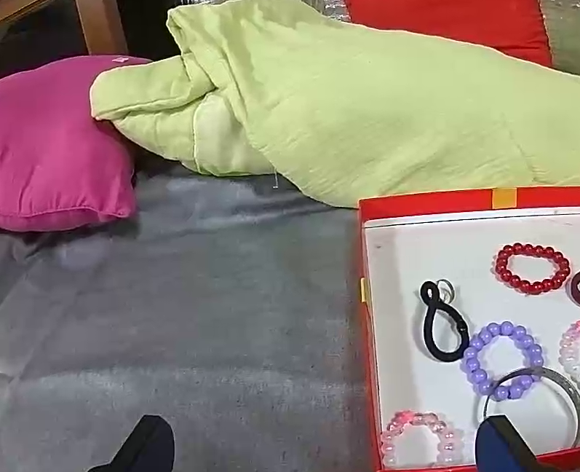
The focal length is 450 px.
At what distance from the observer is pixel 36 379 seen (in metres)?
0.32

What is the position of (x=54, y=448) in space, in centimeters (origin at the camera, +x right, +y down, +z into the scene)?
(-17.2, 14.3, 26.0)

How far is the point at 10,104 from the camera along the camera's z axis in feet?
1.63

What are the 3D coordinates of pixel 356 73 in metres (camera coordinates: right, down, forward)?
(0.061, -0.158, 0.410)

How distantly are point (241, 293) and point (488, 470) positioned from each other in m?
0.30

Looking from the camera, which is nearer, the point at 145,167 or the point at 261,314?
the point at 261,314

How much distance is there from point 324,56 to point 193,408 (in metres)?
0.34

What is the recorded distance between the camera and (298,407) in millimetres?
262

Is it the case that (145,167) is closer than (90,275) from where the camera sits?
No

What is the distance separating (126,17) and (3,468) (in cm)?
87.8

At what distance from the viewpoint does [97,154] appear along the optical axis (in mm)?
471

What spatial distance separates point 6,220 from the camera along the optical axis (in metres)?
0.46

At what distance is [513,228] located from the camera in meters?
0.37

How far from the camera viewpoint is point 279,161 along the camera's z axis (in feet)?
1.40

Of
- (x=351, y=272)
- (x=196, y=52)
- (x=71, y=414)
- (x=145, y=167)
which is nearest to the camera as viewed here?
(x=71, y=414)

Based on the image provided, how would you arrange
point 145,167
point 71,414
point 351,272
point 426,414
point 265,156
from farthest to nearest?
point 145,167, point 265,156, point 351,272, point 71,414, point 426,414

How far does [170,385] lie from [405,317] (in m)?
0.17

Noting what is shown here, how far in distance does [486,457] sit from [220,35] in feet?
1.54

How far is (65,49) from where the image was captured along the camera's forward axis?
813 mm

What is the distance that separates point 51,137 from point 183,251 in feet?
0.72

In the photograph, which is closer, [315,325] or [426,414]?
[426,414]

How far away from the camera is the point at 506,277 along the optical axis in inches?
12.26

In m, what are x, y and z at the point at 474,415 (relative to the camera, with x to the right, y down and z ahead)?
(0.107, 0.102, 0.227)
